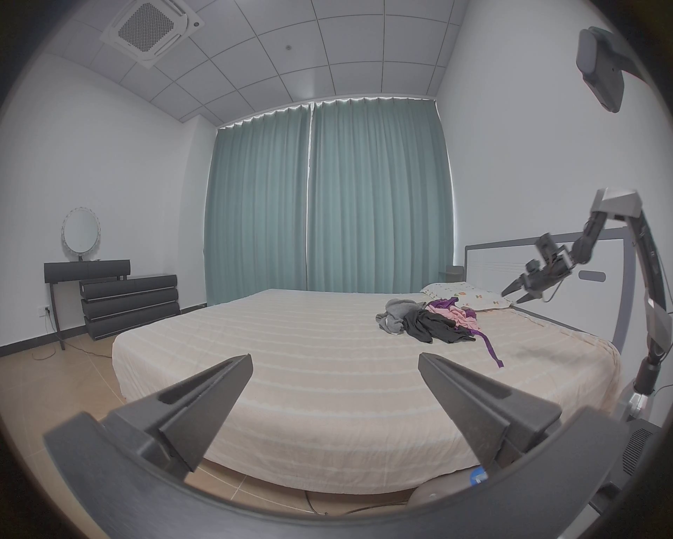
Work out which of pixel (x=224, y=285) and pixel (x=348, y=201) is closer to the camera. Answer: pixel (x=348, y=201)
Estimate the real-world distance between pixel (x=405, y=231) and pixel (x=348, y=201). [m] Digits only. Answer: 0.72
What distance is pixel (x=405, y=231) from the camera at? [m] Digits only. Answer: 1.92
